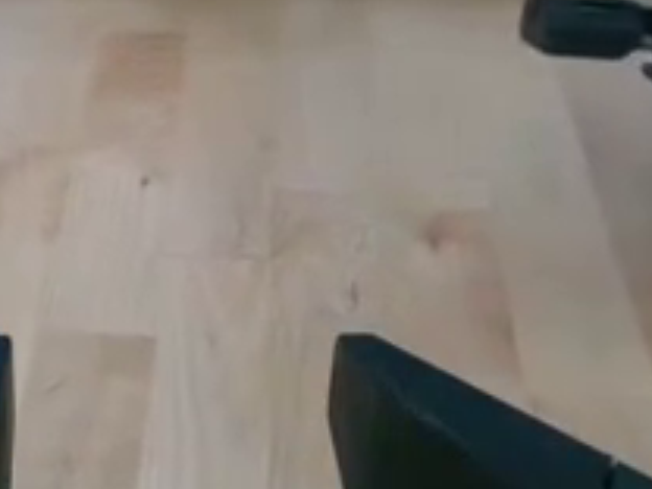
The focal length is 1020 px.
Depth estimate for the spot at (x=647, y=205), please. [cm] 48.1 cm
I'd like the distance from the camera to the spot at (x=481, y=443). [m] 0.084 m
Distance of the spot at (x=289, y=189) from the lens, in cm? 47.1 cm
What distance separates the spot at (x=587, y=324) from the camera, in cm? 43.0 cm
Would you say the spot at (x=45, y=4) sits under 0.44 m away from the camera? no
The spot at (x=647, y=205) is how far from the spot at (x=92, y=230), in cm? 23.9 cm
